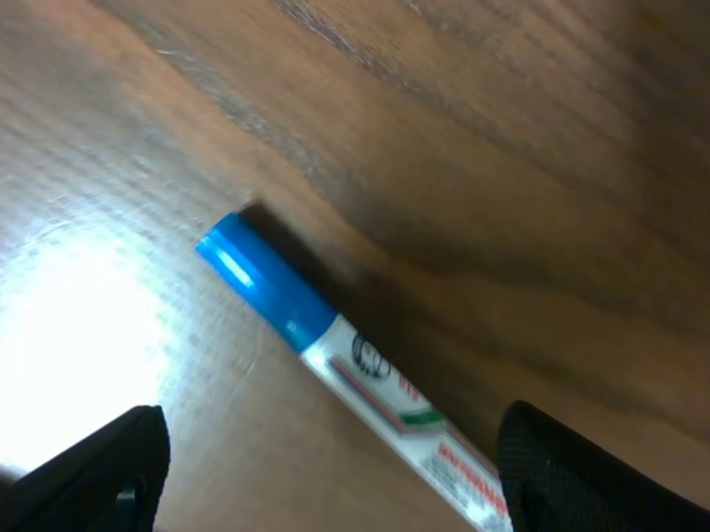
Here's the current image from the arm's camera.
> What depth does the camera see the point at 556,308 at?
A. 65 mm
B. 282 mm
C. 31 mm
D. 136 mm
D. 136 mm
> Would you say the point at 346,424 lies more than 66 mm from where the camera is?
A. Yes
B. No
A. Yes
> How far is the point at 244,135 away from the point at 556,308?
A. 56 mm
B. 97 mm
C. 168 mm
B. 97 mm
